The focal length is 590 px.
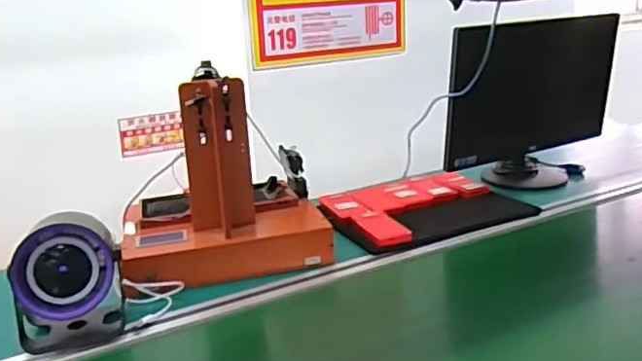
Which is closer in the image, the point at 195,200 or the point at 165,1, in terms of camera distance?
the point at 195,200

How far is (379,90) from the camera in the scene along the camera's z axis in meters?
2.14

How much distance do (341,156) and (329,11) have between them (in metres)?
0.53

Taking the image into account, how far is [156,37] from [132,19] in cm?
13.8

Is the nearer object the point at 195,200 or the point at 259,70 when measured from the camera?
the point at 195,200

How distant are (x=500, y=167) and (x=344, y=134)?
3.063 ft

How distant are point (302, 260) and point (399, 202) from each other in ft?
0.81

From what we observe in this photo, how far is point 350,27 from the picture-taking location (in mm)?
1989

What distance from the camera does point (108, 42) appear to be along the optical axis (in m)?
2.51

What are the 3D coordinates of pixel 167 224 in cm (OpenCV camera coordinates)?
(-23.9, 6.8, 90.4)

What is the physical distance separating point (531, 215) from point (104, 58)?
81.86 inches

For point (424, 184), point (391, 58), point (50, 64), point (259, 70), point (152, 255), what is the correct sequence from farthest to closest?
1. point (50, 64)
2. point (391, 58)
3. point (259, 70)
4. point (424, 184)
5. point (152, 255)

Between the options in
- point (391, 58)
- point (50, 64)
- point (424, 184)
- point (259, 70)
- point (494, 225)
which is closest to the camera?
point (494, 225)

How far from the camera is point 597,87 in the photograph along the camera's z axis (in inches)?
49.81

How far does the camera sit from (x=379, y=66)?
82.91 inches

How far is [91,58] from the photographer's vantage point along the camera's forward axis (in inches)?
97.86

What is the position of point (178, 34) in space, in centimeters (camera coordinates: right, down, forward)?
(-66.9, -68.5, 267.9)

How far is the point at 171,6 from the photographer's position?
2.59 m

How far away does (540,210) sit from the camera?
1057mm

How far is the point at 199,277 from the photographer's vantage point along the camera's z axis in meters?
0.84

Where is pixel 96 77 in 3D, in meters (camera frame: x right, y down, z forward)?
(-1.006, -0.462, 2.550)

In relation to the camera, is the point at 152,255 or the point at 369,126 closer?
the point at 152,255

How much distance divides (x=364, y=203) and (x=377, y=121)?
3.718ft
